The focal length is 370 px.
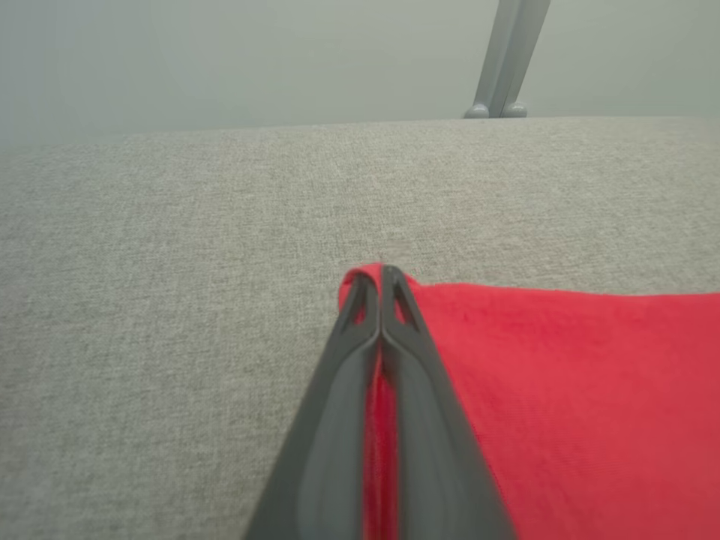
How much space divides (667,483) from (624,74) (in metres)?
0.661

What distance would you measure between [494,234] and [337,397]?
125 millimetres

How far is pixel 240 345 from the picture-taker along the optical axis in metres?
0.125

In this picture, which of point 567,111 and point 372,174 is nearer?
point 372,174

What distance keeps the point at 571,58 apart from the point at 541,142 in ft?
1.349

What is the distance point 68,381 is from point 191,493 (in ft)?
0.186

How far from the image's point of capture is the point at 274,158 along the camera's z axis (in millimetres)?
206

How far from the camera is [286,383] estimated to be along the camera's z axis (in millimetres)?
116

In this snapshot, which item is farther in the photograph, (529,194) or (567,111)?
(567,111)

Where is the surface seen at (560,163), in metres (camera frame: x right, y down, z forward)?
(0.119, -0.063, 0.211)

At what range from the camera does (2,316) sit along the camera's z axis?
130 millimetres

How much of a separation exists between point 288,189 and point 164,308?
82mm

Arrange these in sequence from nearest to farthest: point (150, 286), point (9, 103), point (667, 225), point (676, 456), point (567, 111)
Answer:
point (676, 456)
point (150, 286)
point (667, 225)
point (9, 103)
point (567, 111)

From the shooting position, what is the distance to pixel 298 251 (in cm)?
15.4

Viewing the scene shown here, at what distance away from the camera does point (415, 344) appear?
0.253 feet

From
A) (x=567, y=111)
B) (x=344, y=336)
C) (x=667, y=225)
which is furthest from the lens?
(x=567, y=111)

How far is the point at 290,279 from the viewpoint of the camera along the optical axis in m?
0.144

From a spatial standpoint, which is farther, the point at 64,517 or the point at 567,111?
the point at 567,111

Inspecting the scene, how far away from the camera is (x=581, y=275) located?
0.150m

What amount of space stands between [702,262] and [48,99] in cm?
66.3

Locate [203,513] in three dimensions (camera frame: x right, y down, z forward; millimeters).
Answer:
(-40, 63, 94)

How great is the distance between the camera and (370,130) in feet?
0.755

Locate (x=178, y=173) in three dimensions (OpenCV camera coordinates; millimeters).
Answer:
(-96, -51, 192)
